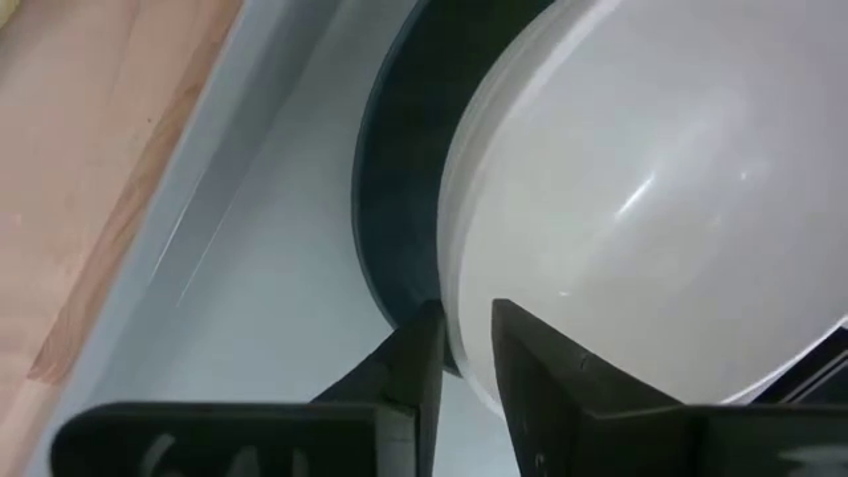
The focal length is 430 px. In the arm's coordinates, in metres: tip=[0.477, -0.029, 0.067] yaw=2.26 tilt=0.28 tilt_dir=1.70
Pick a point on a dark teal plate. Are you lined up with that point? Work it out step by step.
Dark teal plate: pixel (396, 199)
Spot straight below the gripper: (466, 315)
Error right in the picture ≈ -0.011 m
Error up in the picture ≈ 0.017 m
Picture right, in the arm's axes = (cos(yaw), sin(yaw)) = (cos(2.26), sin(2.26)) = (-0.636, 0.772)
Picture up, in the arm's axes = (-sin(yaw), cos(yaw)) = (-0.772, -0.636)
Move = error right * picture right + error up * picture up = -0.011 * (-0.636, 0.772) + 0.017 * (-0.772, -0.636) = (-0.006, -0.019) m
Target = tip + move = (0.477, -0.029) + (-0.006, -0.019) = (0.471, -0.048) m
Distance to move = sqrt((-0.006)^2 + (-0.019)^2) = 0.01992 m
Lined up (within 0.02 m)? 0.01992 < 0.02, so yes
